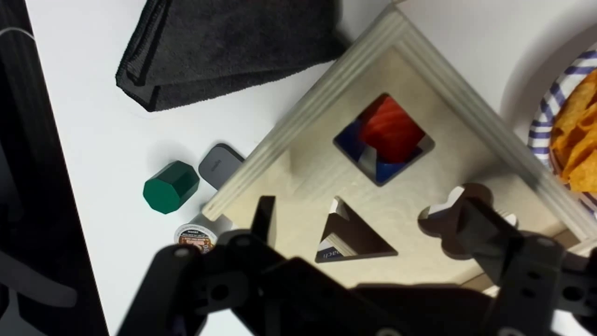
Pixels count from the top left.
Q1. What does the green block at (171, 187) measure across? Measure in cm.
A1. ~3.8 centimeters

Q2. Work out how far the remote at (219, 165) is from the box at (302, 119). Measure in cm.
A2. ~20.1 centimeters

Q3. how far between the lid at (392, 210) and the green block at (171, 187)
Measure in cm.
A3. ~22.0 centimeters

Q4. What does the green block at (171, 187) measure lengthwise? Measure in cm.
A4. ~5.4 centimeters

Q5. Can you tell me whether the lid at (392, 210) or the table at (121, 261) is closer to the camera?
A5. the lid

